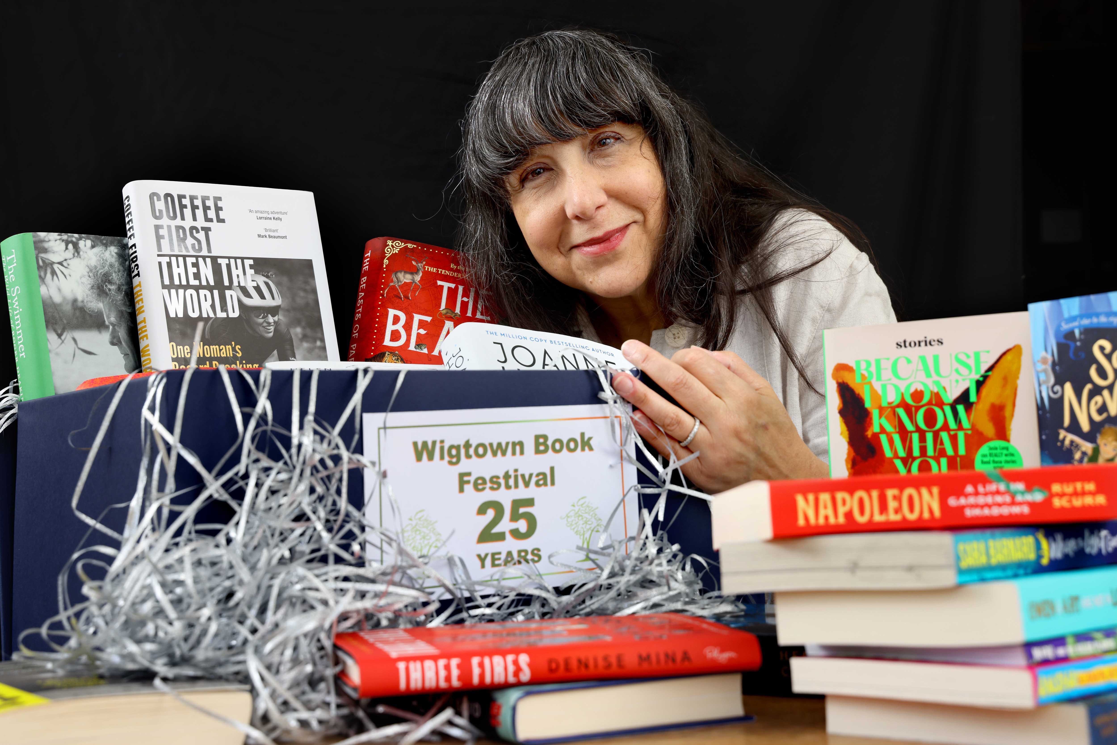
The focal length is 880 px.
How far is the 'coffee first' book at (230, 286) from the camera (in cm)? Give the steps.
Opposite edges: (131, 276), (326, 276)
Actual span ≈ 25.4 cm
Span in the image = 326 − 131 = 195 px
Distance = focal length × actual span / span in the image = 880 × 25.4 / 195 = 114.6 cm
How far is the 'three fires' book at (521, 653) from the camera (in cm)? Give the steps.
Opposite edges: (344, 664), (754, 637)
Actual span ≈ 27.5 cm
Span in the image = √((754 − 344)² + (664 − 637)²) = 411 px
Distance = focal length × actual span / span in the image = 880 × 27.5 / 411 = 58.9 cm
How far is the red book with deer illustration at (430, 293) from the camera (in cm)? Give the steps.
Opposite edges: (353, 318), (496, 318)
Actual span ≈ 22.0 cm
Span in the image = 496 − 353 = 143 px
Distance = focal length × actual span / span in the image = 880 × 22.0 / 143 = 135.4 cm
